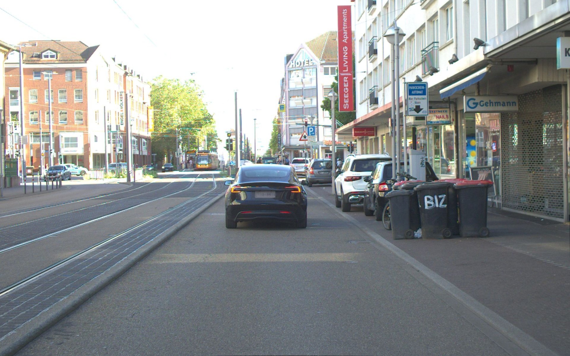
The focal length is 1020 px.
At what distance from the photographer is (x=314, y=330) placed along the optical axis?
9.07m

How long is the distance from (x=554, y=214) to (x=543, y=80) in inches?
132

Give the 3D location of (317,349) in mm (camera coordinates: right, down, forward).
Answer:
(281, 1413, 8255)

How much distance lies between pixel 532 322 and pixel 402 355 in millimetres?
2101

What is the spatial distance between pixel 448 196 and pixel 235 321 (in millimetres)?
9960

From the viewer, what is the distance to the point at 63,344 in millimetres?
8366

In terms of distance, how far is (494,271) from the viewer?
13623 millimetres

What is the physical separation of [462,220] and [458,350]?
1159 cm

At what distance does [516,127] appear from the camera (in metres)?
26.4

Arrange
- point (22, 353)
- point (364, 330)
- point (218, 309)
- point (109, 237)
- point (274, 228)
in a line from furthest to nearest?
1. point (274, 228)
2. point (109, 237)
3. point (218, 309)
4. point (364, 330)
5. point (22, 353)

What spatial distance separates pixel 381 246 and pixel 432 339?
9278 millimetres

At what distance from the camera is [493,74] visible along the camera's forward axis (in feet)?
70.9

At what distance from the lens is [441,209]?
19.0m

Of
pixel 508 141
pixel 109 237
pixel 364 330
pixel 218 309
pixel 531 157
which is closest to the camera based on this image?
pixel 364 330

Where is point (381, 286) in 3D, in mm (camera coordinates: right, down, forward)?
(1190, 1345, 12243)

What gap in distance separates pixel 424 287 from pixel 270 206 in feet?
32.6

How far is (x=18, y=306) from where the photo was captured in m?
10.1

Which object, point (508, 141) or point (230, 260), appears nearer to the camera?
point (230, 260)

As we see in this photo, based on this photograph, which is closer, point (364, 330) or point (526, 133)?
point (364, 330)

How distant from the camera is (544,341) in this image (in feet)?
27.6

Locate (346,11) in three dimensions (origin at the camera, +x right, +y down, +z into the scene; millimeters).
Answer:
(4504, -11495, 72175)

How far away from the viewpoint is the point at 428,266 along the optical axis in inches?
565

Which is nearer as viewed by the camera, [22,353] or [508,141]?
[22,353]
